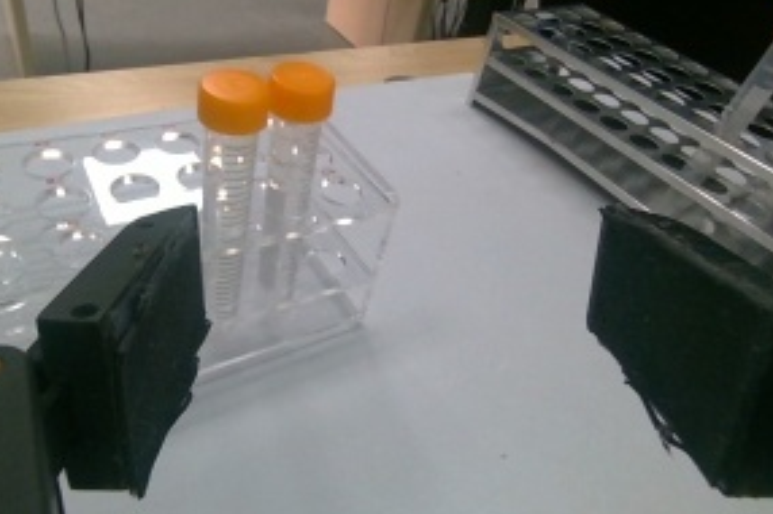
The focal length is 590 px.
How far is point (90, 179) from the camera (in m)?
0.21
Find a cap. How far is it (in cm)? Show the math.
Pixel: (231, 90)
Endpoints: (198, 102), (266, 102)
Span in the image = 266 - 198 = 68 px
Actual span ~ 1.9 cm
Distance from the camera = focal length * actual span / span in the image = 590 * 1.9 / 68 = 16.5 cm
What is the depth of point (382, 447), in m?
0.23
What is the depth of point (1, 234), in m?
0.18
